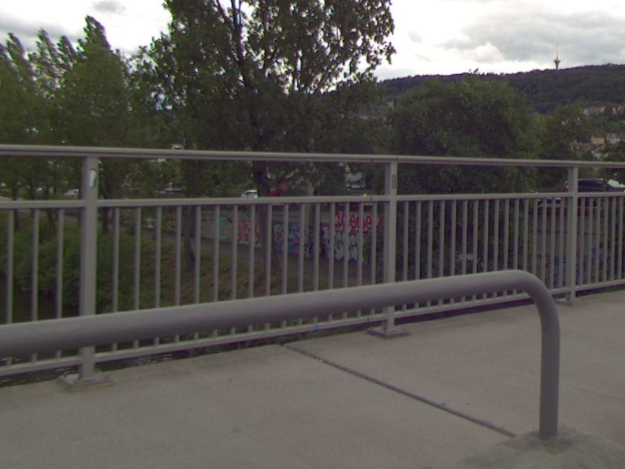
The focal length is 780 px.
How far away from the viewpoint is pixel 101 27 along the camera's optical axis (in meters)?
75.2

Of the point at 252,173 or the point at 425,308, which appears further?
the point at 252,173

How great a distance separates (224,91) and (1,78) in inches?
1630

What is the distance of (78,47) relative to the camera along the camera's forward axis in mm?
74824

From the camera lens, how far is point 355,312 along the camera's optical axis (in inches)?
1302

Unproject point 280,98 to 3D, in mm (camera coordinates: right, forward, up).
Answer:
(-1737, 43227, 7207)

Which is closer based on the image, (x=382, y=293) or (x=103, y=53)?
(x=382, y=293)

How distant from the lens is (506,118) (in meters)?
35.4

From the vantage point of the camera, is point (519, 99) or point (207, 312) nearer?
point (519, 99)

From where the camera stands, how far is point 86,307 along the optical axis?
183 ft

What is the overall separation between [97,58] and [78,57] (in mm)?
11313

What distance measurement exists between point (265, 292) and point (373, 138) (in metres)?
11.4

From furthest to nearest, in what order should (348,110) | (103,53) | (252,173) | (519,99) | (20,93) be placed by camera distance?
(20,93) → (103,53) → (348,110) → (252,173) → (519,99)

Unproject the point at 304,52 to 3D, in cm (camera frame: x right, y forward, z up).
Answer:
(-41, 4372, 984)

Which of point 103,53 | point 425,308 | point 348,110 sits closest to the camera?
point 425,308

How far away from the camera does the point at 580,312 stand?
37.7 metres

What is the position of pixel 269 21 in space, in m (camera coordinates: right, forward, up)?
(-2.65, 48.36, 12.71)

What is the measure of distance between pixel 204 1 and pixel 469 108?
19.2m

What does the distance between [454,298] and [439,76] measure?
11.6 meters

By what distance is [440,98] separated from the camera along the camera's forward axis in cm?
3524

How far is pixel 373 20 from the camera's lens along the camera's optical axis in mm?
50789

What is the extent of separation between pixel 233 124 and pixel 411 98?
12490 mm

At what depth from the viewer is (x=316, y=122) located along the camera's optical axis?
164 feet
